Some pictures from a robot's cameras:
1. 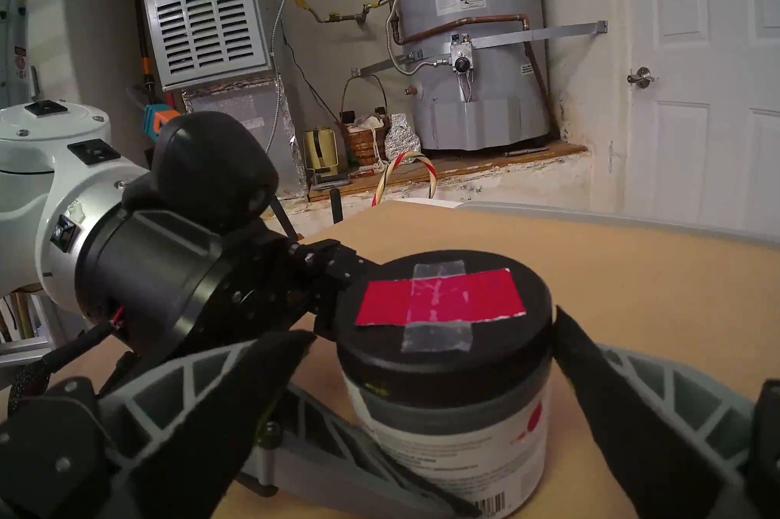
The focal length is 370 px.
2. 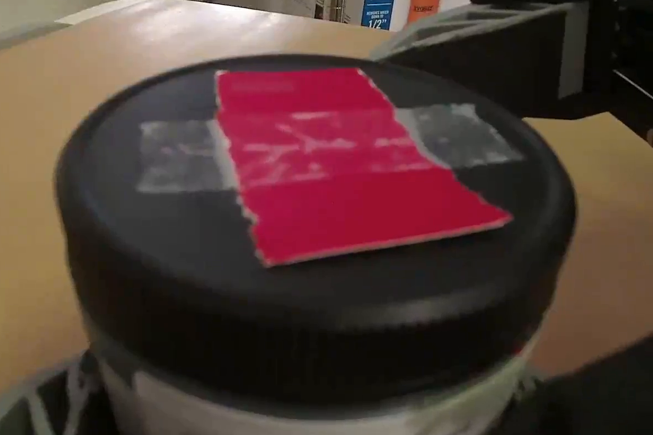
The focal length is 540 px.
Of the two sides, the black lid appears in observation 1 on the right.
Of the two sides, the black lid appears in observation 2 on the left.
